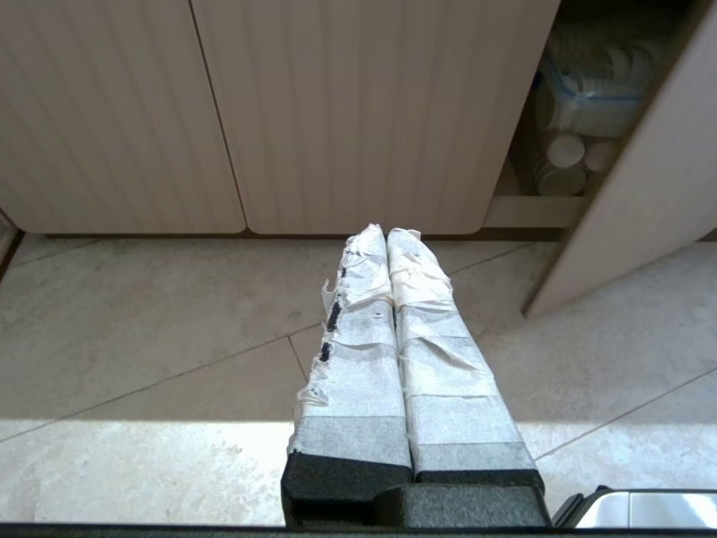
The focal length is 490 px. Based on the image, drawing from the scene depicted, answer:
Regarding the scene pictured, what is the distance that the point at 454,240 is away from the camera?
0.96 m

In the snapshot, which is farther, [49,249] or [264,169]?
[49,249]

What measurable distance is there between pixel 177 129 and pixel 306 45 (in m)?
0.24

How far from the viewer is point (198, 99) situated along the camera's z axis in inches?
25.94

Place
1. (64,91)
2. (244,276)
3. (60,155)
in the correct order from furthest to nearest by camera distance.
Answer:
(244,276) → (60,155) → (64,91)

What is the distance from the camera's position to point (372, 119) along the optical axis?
694 mm

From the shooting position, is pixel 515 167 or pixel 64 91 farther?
pixel 515 167

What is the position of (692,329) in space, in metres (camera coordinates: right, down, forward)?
(0.588, 0.106, 0.857)

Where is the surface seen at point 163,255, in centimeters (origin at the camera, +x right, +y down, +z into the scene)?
(-37.9, -2.5, 93.1)

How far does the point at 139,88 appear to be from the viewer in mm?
642

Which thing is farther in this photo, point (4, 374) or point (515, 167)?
point (515, 167)

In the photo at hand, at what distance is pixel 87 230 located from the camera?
2.909 feet

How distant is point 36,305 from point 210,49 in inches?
23.05

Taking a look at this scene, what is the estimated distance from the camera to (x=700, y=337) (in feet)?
2.78

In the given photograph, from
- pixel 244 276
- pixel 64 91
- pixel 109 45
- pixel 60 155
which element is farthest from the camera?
pixel 244 276

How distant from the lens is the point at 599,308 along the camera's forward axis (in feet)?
2.89

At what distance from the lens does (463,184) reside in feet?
2.64

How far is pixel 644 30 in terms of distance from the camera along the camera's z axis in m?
0.85

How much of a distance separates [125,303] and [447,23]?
69.9cm

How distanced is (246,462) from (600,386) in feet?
1.89

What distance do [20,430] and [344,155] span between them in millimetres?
660

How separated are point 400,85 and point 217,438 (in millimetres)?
580

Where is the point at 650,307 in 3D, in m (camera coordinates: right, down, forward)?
(0.529, 0.070, 0.883)
